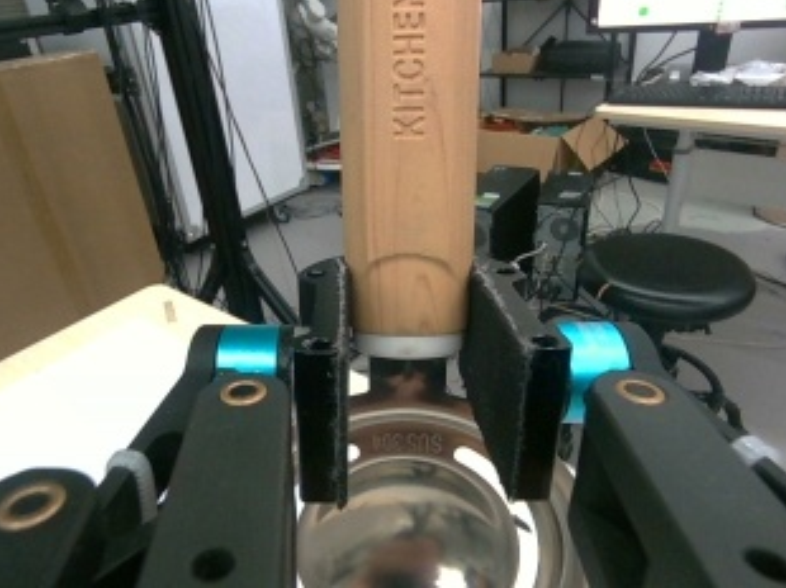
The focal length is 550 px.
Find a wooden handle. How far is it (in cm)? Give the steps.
Position in the image: (406, 21)
Opposite edges: (343, 160), (475, 160)
Size in the image = 475 - 343 = 132 px
True size ≈ 2.3 cm
Depth = focal length × true size / size in the image = 550 × 2.3 / 132 = 9.6 cm
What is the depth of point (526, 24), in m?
2.928
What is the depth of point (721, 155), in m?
1.609
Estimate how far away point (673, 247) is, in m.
1.122
